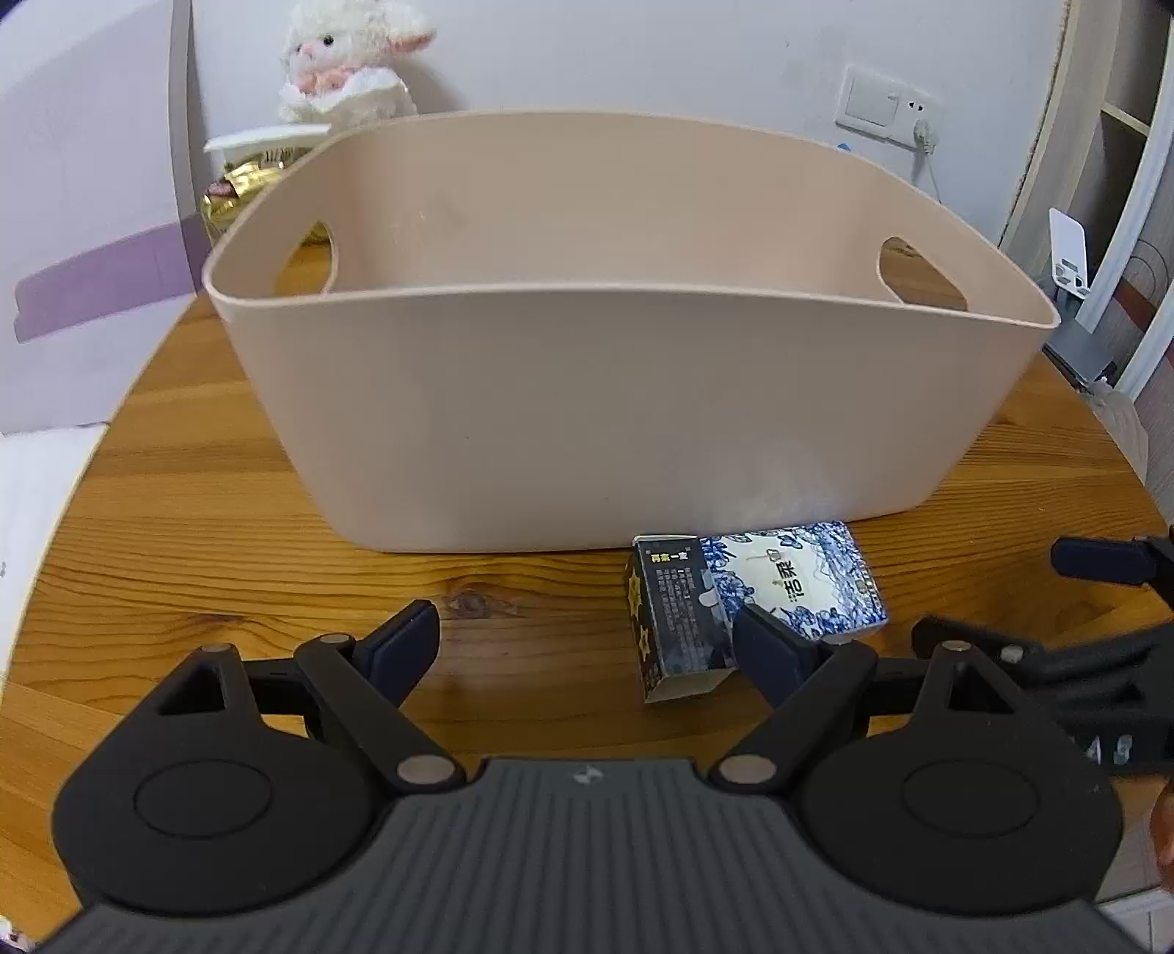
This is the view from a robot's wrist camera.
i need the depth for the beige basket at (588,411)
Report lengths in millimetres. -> 137 millimetres
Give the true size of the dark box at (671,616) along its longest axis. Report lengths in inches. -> 2.2 inches
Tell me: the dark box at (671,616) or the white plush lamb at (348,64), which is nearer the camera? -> the dark box
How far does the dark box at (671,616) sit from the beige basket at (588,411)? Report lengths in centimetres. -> 7.1 centimetres
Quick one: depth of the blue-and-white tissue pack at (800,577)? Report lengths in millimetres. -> 179 millimetres
